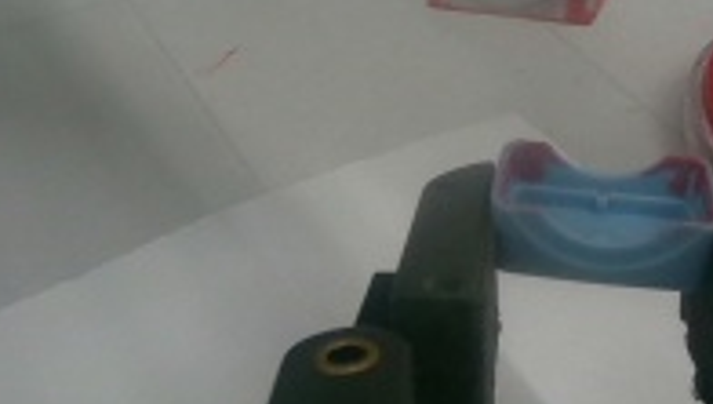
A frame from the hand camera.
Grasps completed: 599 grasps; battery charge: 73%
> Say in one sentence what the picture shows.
A dark gripper is holding a translucent blue and reddish plastic-looking piece over a white sheet on a pale surface.
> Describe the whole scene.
A dark gripper holds a translucent blue object with reddish-pink upper corners above a pale surface. A white sheet lies beneath it, and parts of two red and clear objects show near the top and right edges. The image is rather blurry.
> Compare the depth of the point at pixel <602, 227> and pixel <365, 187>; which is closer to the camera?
The point at pixel <602, 227> is closest.
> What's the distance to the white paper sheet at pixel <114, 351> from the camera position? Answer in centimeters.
15.1 centimeters from the camera.
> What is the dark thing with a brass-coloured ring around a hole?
It is part of the gripper.
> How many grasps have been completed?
599 grasps
